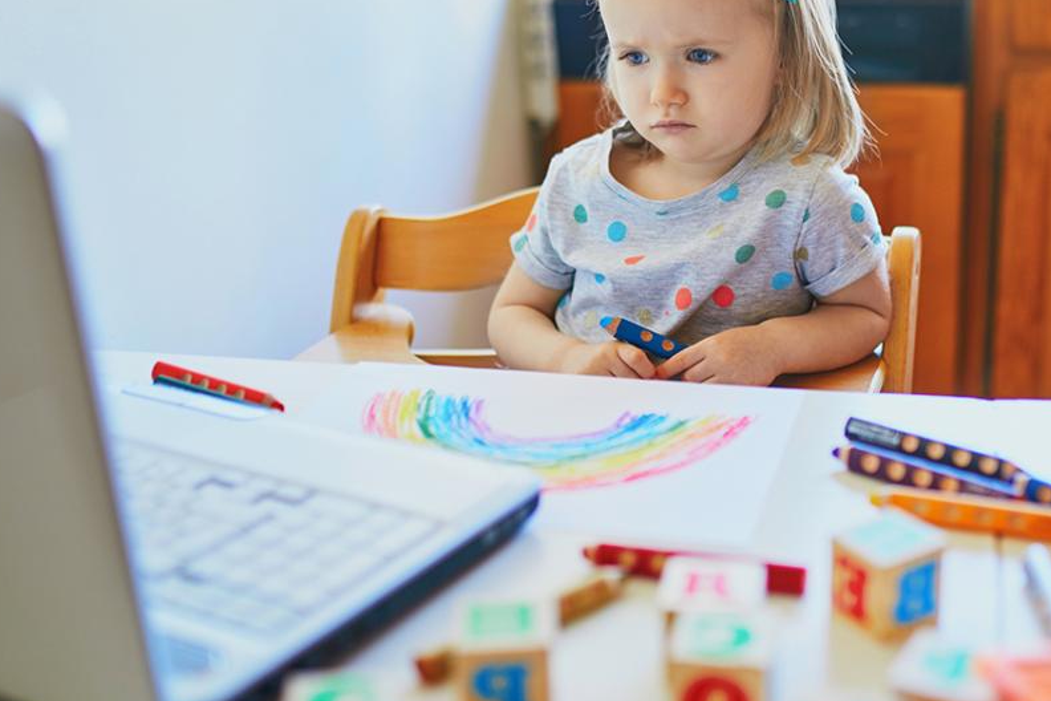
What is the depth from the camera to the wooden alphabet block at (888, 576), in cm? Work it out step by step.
Edge pixels: (887, 511), (887, 641)
True size across the view ≈ 5.4 cm
Size in the image = 641 - 511 = 130 px
Focal length ≈ 1420 px
Distance from the camera = focal length * true size / size in the image = 1420 * 5.4 / 130 = 59.0 cm
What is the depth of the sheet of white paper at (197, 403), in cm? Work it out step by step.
Edge pixels: (122, 387), (264, 416)
True size across the view ≈ 8.8 cm
Size in the image = sqrt((264 - 122)^2 + (416 - 387)^2) = 145 px
Distance from the camera = focal length * true size / size in the image = 1420 * 8.8 / 145 = 86.2 cm
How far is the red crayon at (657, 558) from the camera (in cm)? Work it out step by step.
Edge pixels: (582, 553), (806, 584)
True size across the view ≈ 10.4 cm
Size in the image = sqrt((806 - 582)^2 + (584 - 553)^2) = 226 px
Distance from the camera = focal length * true size / size in the image = 1420 * 10.4 / 226 = 65.3 cm
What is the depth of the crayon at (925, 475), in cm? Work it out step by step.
Edge pixels: (831, 450), (1018, 498)
True size across the view ≈ 10.0 cm
Size in the image = sqrt((1018 - 831)^2 + (498 - 450)^2) = 193 px
Distance from the camera = focal length * true size / size in the image = 1420 * 10.0 / 193 = 73.6 cm
